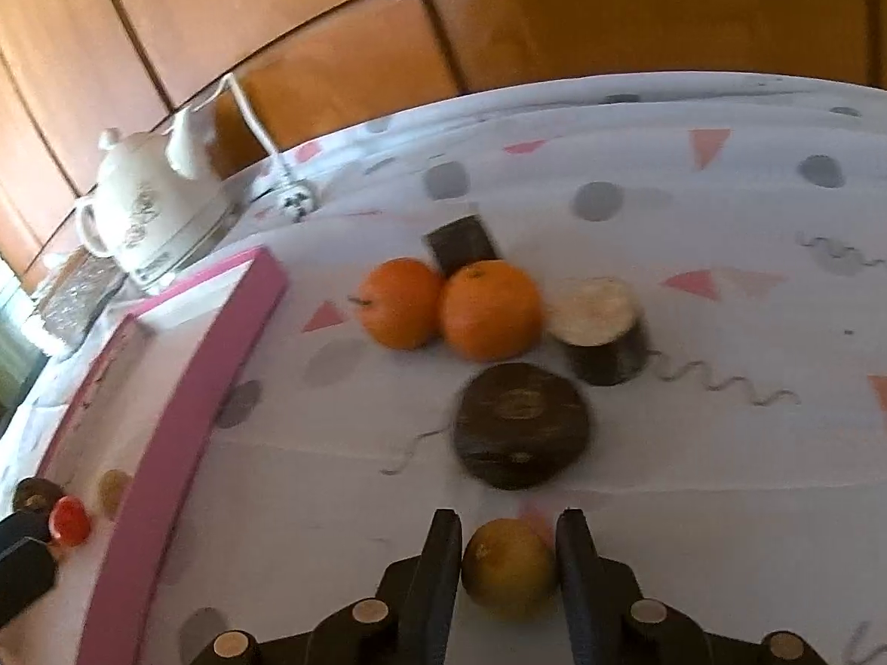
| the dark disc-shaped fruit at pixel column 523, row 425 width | 4.3 centimetres |
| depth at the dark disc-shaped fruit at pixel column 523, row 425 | 13.3 centimetres |
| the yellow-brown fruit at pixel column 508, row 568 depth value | 9.9 centimetres |
